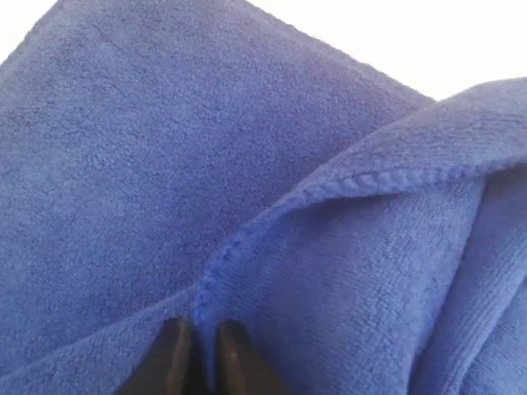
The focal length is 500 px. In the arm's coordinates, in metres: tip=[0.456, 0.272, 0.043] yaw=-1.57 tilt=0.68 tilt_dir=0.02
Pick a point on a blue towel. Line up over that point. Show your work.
Blue towel: at (173, 158)
Where the gripper would land: (198, 366)
Error right in the picture ≈ -0.010 m
Error up in the picture ≈ 0.065 m
Picture right, in the arm's axes = (cos(yaw), sin(yaw)) = (cos(-1.57), sin(-1.57)) = (0.001, -1.000)
Picture up, in the arm's axes = (-sin(yaw), cos(yaw)) = (1.000, 0.001)
Move = error right × picture right + error up × picture up = -0.010 × (0.001, -1.000) + 0.065 × (1.000, 0.001) = (0.065, 0.010) m
Goal = tip + move = (0.456, 0.272) + (0.065, 0.010) = (0.521, 0.282) m
Length of the move = √(0.065² + 0.010²) = 0.066 m
Lined up to begin with (within 0.02 m)? 0.066 ≥ 0.02, so no
